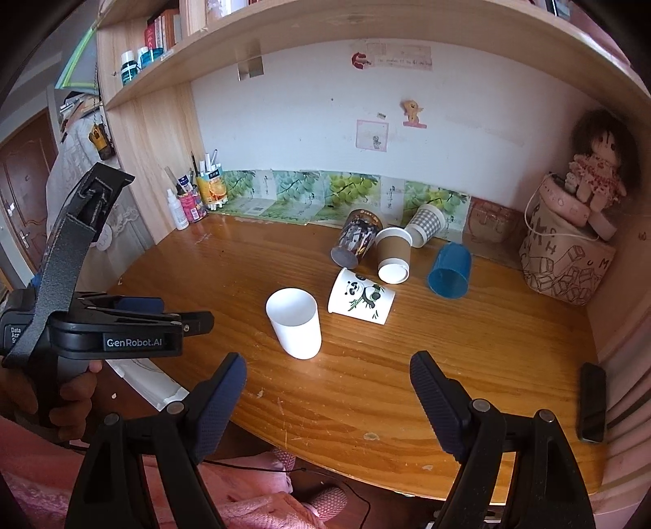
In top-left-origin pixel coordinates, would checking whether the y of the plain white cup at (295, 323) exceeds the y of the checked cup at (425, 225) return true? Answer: Yes
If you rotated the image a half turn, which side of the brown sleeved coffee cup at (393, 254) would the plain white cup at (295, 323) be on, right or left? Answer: Right
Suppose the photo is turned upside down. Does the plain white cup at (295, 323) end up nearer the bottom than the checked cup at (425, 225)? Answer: No
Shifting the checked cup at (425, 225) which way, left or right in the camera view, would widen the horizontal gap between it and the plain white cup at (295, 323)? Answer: Right
